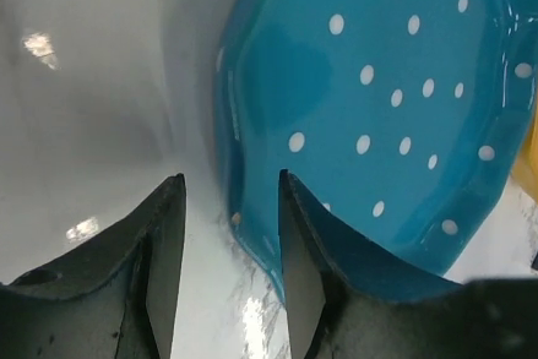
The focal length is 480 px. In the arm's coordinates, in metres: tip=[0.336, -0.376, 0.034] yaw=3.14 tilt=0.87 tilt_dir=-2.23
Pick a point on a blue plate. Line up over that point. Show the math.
Blue plate: pixel (379, 58)
Where the gripper would land: (226, 186)
Gap right in the picture ≈ 0.079 m
Gap up in the picture ≈ 0.035 m
Picture right, in the arm's axes = (cos(yaw), sin(yaw)) = (cos(3.14), sin(3.14)) = (-1.000, 0.002)
Picture up, in the arm's axes = (-sin(yaw), cos(yaw)) = (-0.002, -1.000)
Move = gap right · picture right + gap up · picture up = 0.079 · (-1.000, 0.002) + 0.035 · (-0.002, -1.000) = (-0.079, -0.035) m
Goal = tip + move = (0.336, -0.376) + (-0.079, -0.035) = (0.257, -0.411) m
Distance to move = √((-0.079)² + (-0.035)²) = 0.086 m
Already lined up (within 0.02 m)? 0.086 ≥ 0.02, so no
